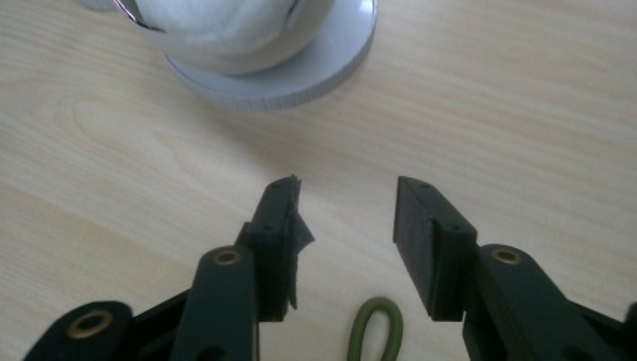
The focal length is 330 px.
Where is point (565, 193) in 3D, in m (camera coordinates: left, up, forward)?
(-0.153, -0.007, 0.198)

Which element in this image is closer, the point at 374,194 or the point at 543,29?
the point at 374,194

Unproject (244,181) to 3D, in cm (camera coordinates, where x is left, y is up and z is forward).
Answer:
(4.8, 0.0, 21.3)

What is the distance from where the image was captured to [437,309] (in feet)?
0.24

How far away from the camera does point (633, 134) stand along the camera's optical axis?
0.21 metres

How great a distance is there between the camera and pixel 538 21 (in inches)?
10.07

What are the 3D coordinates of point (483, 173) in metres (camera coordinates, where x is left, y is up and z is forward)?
(-0.105, 0.005, 0.206)

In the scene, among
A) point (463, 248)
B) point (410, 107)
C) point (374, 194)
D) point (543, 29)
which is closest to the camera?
point (463, 248)

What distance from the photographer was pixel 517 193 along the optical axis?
200 millimetres

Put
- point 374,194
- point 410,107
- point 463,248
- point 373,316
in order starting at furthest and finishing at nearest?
point 410,107 → point 374,194 → point 373,316 → point 463,248

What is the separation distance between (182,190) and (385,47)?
0.18 meters

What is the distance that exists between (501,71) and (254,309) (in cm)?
24.7

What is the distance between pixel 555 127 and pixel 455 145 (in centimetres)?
6.7

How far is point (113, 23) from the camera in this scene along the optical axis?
0.27 meters

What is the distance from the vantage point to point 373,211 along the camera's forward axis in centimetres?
20.2

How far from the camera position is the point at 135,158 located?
223 mm

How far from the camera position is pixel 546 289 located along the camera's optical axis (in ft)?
0.19

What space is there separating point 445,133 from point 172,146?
186mm

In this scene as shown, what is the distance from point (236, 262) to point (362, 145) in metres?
0.16

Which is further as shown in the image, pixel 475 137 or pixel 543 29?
pixel 543 29

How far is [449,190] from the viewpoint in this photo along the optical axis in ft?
0.67

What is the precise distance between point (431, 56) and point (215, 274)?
0.769 ft

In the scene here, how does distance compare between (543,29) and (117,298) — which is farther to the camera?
(543,29)
